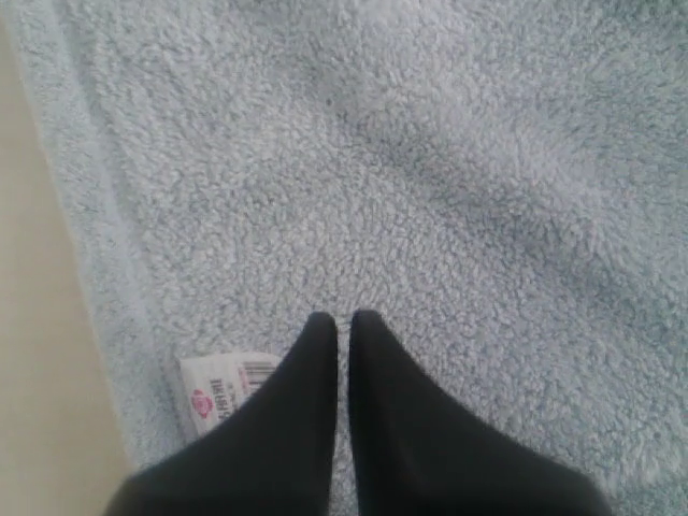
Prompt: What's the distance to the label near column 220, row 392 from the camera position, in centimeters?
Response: 16.9cm.

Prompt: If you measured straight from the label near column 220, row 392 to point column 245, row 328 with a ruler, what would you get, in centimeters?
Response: About 2.2cm apart.

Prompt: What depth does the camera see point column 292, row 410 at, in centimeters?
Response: Point column 292, row 410 sits about 7.5cm away.

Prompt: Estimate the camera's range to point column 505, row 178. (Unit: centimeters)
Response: About 15.8cm.

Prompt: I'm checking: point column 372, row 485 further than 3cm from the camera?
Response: yes

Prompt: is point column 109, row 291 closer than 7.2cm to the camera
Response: no

